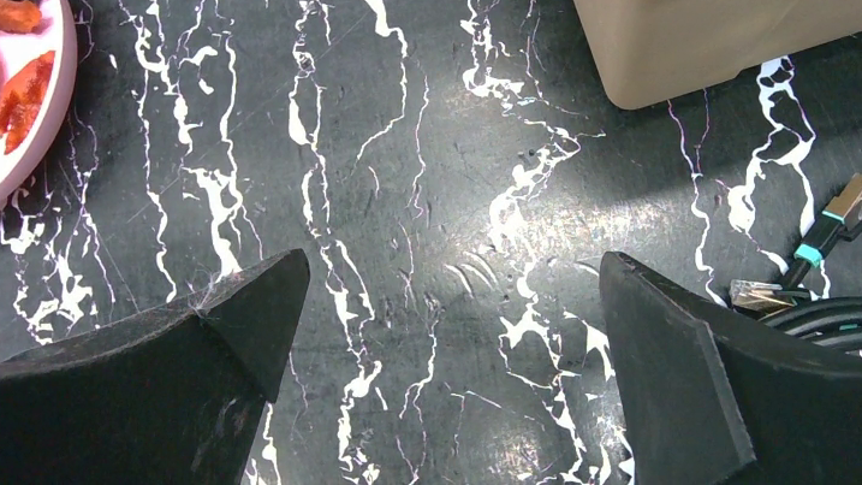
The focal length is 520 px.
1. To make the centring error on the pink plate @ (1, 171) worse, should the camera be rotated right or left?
Right
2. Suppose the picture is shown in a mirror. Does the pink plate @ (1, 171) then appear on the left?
No
